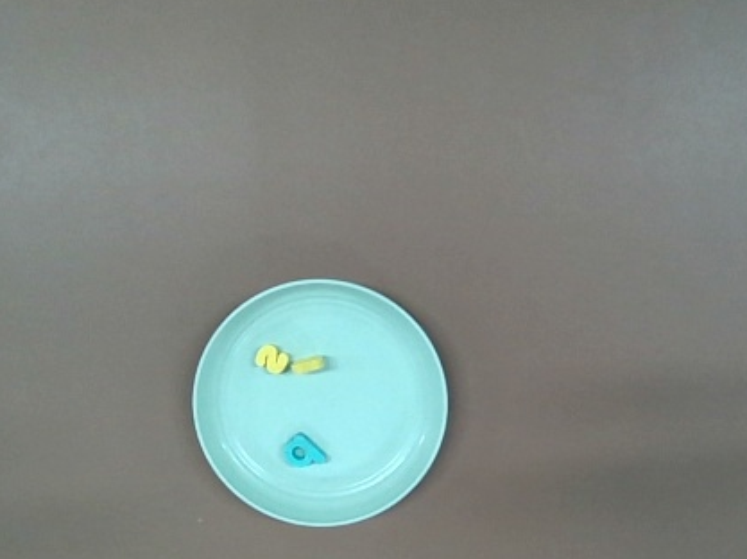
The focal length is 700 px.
Question: I'm wondering whether the green plate at pixel x=321, y=402 is less wide than 45 centimetres.
(A) Yes (B) No
Answer: A

Question: Depth to the green plate at pixel x=321, y=402, please.
(A) 17 centimetres (B) 56 centimetres (C) 31 centimetres (D) 10 centimetres
Answer: B

